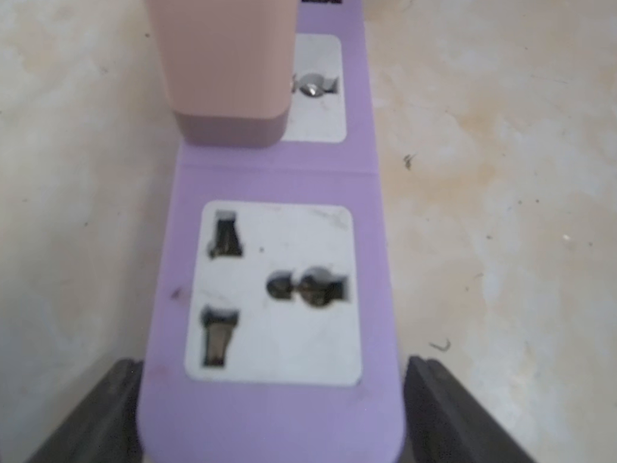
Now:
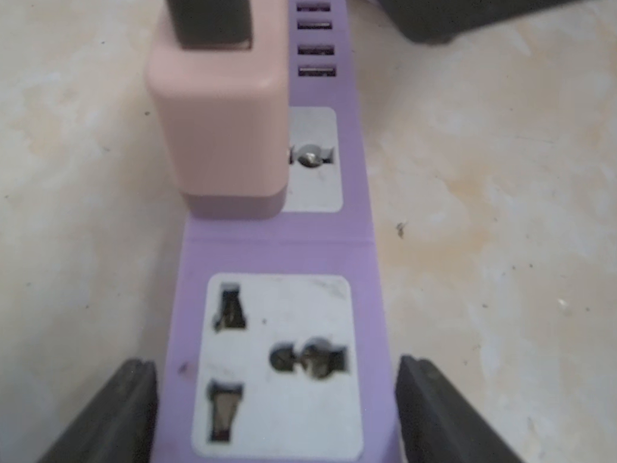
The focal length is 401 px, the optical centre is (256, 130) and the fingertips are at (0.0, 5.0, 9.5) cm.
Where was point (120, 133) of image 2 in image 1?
[119, 54]
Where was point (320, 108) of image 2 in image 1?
[324, 36]
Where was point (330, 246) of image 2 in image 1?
[332, 177]
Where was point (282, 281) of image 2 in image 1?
[281, 210]
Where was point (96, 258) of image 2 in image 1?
[95, 177]
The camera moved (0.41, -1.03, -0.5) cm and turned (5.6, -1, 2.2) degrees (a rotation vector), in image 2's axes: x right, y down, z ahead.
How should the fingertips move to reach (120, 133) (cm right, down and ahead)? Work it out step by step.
Same point in image 1: (119, 54)
Lens distortion: small, but non-square pixels can throw off triangulation
Estimated depth ≈ 14.8 cm
Right of the camera = (x − centre x) × depth / focal length = (120 − 256) × 14.8 / 401 = -5.0 cm
Down from the camera = (y − centre y) × depth / focal length = (133 − 130) × 14.8 / 401 = 0.1 cm
From the fingertips = (right, down, depth) − fingertips = (-5.0, 0.1, 14.8) − (0.0, 5.0, 9.5) = (-5.0, -4.9, 5.3) cm
Is that point where the fingertips would close? no
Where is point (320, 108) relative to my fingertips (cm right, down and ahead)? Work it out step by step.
Same point in image 1: (324, 36)
Lens distortion: small, but non-square pixels can throw off triangulation
Estimated depth ≈ 11.3 cm
Right of the camera = (x − centre x) × depth / focal length = (320 − 256) × 11.3 / 401 = 1.8 cm
Down from the camera = (y − centre y) × depth / focal length = (108 − 130) × 11.3 / 401 = -0.6 cm
From the fingertips = (right, down, depth) − fingertips = (1.8, -0.6, 11.3) − (0.0, 5.0, 9.5) = (1.8, -5.6, 1.8) cm
Is that point where the fingertips would close? no
